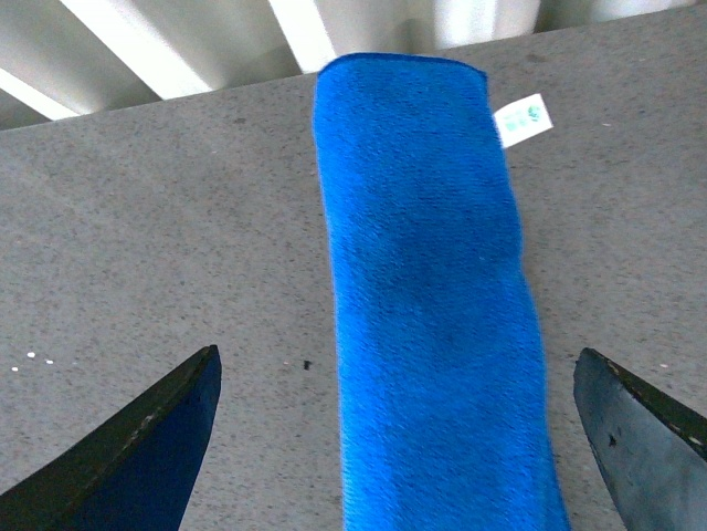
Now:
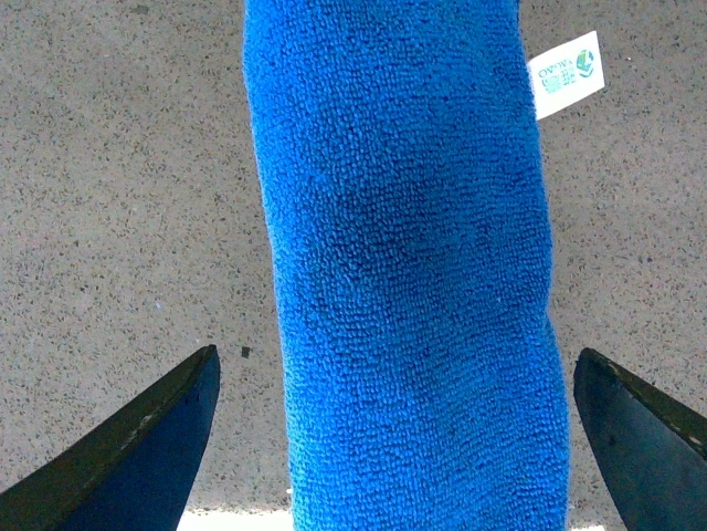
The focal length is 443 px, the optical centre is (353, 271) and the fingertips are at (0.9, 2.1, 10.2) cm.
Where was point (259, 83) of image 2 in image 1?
[322, 131]
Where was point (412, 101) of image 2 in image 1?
[413, 134]
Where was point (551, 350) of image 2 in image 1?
[523, 292]
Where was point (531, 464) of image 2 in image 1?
[514, 371]
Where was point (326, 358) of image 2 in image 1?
[361, 284]
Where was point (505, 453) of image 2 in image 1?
[492, 362]
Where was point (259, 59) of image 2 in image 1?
[322, 119]
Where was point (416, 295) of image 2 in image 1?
[419, 247]
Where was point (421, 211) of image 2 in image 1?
[421, 197]
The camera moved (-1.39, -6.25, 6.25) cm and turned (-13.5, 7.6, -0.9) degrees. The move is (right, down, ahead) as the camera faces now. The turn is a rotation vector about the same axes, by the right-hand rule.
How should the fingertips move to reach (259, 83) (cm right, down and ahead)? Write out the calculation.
Match in image 1: (322, 131)
Lens distortion: small
With the camera's turn undone = (322, 131) rotated by (13.5, -7.6, 0.9) degrees = (258, -1)
Disparity in y = -1 − 83 = -84 px
Pixels from centre = -1 − 271 = -272 px
Depth = (focal length × move down − pixels from centre × move ahead) ÷ disparity = (443 × (-6.25) − (-272) × 6.25) ÷ (-84) = (-2768.75 − (-1700)) ÷ (-84) = -1068.75 ÷ (-84) = 12.7 cm
Right of the camera = (x − centre x) × depth ÷ focal length = (259 − 353) × 12.7 ÷ 443 = -2.7 cm
Down from the camera = (y − centre y) × depth ÷ focal length = (83 − 271) × 12.7 ÷ 443 = -5.4 cm
From the fingertips = (right, down, depth) − fingertips = (-2.7, -5.4, 12.7) − (0.9, 2.1, 10.2) = (-3.6, -7.5, 2.5) cm
Would closing now pinch that exact spot? no
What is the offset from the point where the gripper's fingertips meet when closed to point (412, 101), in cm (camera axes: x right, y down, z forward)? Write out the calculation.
Match in image 1: (413, 134)
Lens distortion: small
With the camera's turn undone = (413, 134) rotated by (13.5, -7.6, 0.9) degrees = (360, 11)
Disparity in y = 11 − 101 = -90 px
Pixels from centre = 11 − 271 = -260 px
Depth = (focal length × move down − pixels from centre × move ahead) ÷ disparity = (443 × (-6.25) − (-260) × 6.25) ÷ (-90) = (-2768.75 − (-1625)) ÷ (-90) = -1143.75 ÷ (-90) = 12.7 cm
Right of the camera = (x − centre x) × depth ÷ focal length = (412 − 353) × 12.7 ÷ 443 = 1.7 cm
Down from the camera = (y − centre y) × depth ÷ focal length = (101 − 271) × 12.7 ÷ 443 = -4.9 cm
From the fingertips = (right, down, depth) − fingertips = (1.7, -4.9, 12.7) − (0.9, 2.1, 10.2) = (0.8, -7.0, 2.5) cm
Would closing now pinch that exact spot? no
